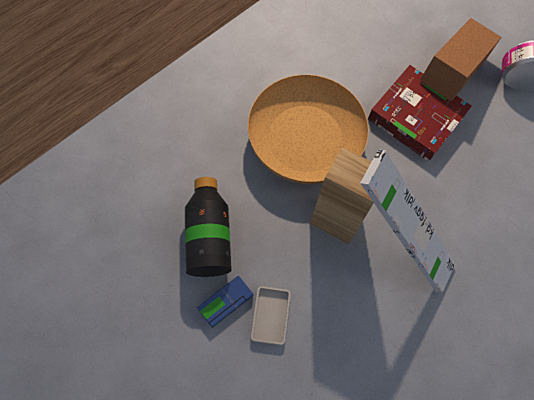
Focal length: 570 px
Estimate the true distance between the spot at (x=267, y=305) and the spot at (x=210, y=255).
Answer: approx. 0.102 m
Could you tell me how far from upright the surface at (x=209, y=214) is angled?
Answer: approx. 79°
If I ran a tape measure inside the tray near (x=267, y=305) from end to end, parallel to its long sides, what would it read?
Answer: approx. 0.064 m
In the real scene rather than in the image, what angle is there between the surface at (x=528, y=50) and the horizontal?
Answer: approx. 35°
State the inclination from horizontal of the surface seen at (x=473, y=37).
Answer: approx. 15°
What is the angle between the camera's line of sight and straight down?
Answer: approx. 21°
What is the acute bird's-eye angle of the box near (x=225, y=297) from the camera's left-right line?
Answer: approx. 39°
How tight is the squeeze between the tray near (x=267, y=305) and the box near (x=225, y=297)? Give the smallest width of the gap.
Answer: approx. 0.004 m
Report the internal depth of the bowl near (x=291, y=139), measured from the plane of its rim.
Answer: approx. 0.035 m
